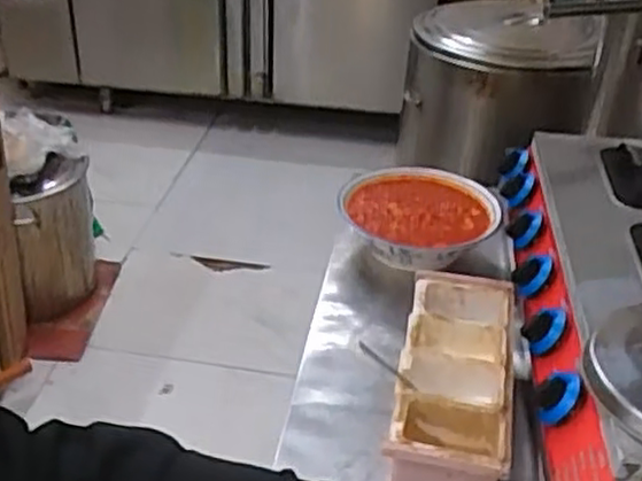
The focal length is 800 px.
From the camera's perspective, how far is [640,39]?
1.266 meters

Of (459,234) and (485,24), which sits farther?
(485,24)

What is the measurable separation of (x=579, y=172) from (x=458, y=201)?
375 millimetres

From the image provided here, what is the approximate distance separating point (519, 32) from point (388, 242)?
0.925 meters

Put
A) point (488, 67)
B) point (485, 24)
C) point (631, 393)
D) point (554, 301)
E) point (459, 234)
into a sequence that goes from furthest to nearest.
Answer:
1. point (485, 24)
2. point (488, 67)
3. point (459, 234)
4. point (554, 301)
5. point (631, 393)

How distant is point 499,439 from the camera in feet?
2.578

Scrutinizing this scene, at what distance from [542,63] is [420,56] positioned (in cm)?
24.4

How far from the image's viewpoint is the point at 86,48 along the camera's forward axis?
108.95 inches

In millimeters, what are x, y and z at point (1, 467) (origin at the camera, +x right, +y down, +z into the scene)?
(-141, 100, 341)

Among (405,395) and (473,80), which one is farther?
(473,80)

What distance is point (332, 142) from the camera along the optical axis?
2915 millimetres

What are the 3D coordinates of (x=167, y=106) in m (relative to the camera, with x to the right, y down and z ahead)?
(-0.546, -0.475, 2.836)

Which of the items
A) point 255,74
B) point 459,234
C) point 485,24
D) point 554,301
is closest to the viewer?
point 554,301

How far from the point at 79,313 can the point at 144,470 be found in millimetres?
1880

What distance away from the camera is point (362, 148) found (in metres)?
2.881

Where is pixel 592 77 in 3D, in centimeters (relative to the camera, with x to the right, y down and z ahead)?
(51.9, -31.2, 159.0)

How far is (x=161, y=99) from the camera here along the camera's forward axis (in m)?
2.880

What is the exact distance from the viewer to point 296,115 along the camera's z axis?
9.405 feet

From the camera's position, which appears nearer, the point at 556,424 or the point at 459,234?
the point at 556,424

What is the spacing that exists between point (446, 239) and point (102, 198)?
1.875 meters

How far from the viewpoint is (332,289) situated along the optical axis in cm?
108.6

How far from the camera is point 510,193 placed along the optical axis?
1.196 metres

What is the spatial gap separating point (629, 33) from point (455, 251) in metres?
0.533
